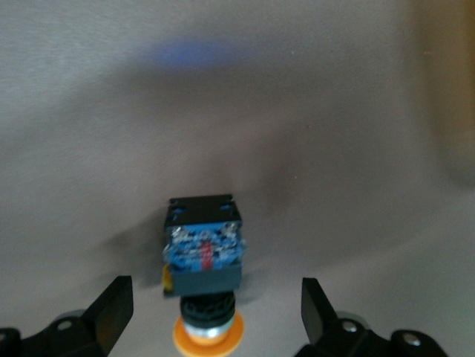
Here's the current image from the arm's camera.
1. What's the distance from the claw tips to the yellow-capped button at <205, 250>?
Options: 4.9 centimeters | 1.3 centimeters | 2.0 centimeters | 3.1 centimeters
4.9 centimeters
